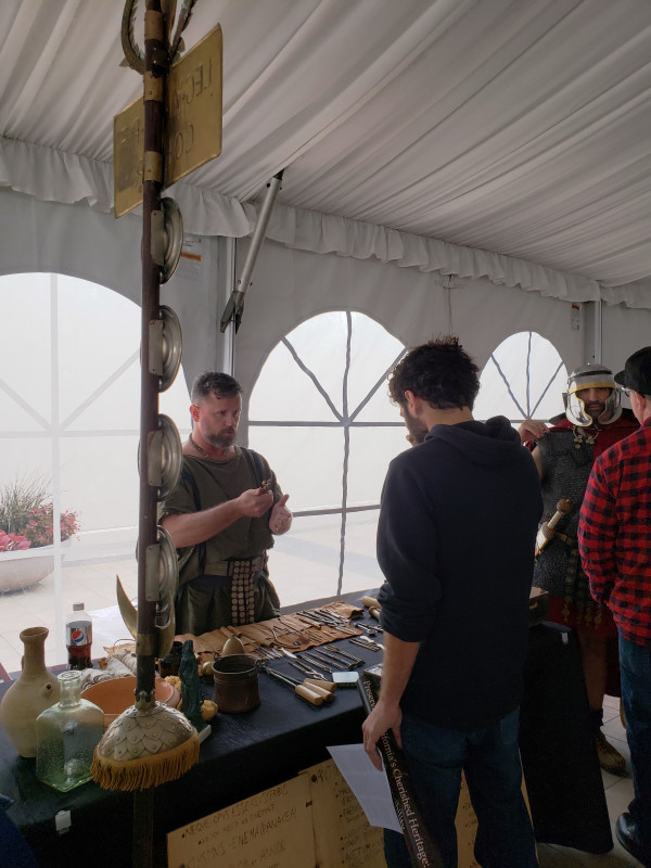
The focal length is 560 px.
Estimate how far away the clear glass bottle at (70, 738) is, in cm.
112.7
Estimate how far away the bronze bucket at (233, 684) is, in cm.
143.6
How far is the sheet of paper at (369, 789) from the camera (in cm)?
132.2
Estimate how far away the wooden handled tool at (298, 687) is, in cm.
151.6
